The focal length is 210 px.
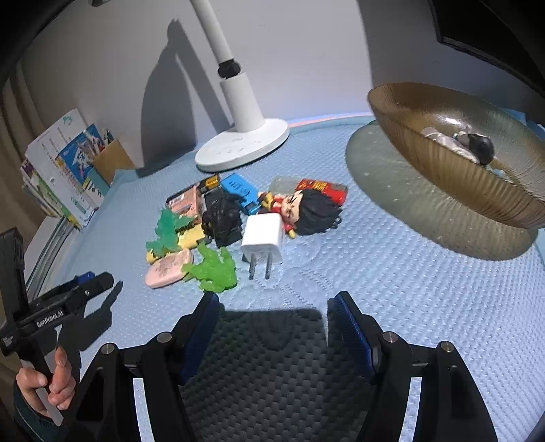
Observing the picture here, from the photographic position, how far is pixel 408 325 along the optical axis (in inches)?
4.02

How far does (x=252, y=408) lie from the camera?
0.097 meters

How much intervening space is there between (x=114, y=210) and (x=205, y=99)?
0.950 feet

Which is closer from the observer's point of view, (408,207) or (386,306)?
(386,306)

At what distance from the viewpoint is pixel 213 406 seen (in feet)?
0.331

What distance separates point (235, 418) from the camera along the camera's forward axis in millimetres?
94

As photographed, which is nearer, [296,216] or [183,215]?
[296,216]

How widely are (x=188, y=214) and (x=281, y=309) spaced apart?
0.134 meters

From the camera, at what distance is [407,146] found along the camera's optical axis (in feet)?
0.399

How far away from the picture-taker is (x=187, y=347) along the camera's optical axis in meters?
0.069

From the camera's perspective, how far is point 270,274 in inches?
6.08

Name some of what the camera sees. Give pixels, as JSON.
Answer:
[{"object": "amber bowl", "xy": [459, 189]}]

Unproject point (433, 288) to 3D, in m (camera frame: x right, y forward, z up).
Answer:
(0.106, 0.109, -0.032)

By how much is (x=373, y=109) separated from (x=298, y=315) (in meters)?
0.179

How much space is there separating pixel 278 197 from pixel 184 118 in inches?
14.28

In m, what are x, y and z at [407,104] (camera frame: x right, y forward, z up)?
(0.183, 0.202, 0.188)

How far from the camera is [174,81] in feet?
0.979

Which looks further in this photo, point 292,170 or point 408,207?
point 292,170
